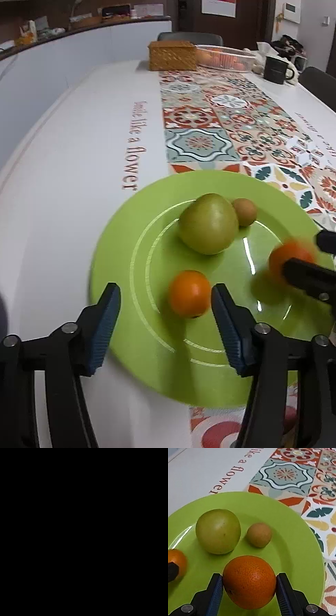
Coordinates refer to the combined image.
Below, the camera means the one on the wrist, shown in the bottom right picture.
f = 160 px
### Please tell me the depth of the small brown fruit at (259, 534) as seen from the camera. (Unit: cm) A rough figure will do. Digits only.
17

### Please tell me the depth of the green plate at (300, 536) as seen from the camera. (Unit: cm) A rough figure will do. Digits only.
17

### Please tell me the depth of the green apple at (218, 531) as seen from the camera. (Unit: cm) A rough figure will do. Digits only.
16

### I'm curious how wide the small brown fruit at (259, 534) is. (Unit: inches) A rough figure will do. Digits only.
1

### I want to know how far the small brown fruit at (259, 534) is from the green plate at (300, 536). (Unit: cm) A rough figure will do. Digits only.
5

